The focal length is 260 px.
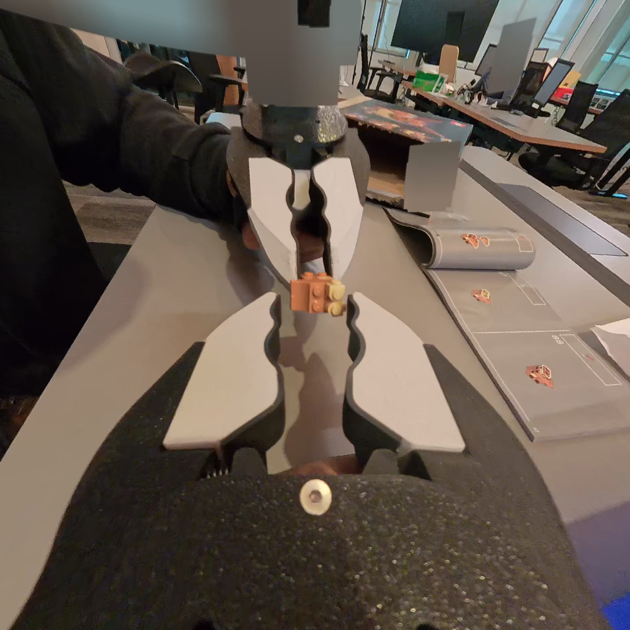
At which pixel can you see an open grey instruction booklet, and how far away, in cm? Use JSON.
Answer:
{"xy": [511, 341], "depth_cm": 24.9}

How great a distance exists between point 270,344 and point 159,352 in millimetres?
140

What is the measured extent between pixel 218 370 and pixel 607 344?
1.160 feet

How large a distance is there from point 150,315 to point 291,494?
214mm

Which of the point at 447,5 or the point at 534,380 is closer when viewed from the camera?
the point at 534,380

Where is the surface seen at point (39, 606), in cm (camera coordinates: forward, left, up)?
(4.0, 4.2, -4.4)

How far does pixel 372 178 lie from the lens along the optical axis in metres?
0.48

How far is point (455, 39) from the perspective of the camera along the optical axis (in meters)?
2.56

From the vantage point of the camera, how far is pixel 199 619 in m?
0.04

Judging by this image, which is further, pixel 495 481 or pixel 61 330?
pixel 61 330

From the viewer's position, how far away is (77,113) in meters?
0.26

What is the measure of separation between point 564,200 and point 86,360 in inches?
32.25

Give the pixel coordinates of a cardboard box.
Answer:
(409, 153)

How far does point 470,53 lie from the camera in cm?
474.2

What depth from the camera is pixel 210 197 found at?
11.37 inches

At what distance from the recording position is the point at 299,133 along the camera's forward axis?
7.01 inches

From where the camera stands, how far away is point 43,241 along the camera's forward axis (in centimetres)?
22.1

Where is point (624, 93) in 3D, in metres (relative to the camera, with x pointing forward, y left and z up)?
(2.191, -2.566, 1.834)

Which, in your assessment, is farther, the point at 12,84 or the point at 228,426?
the point at 12,84
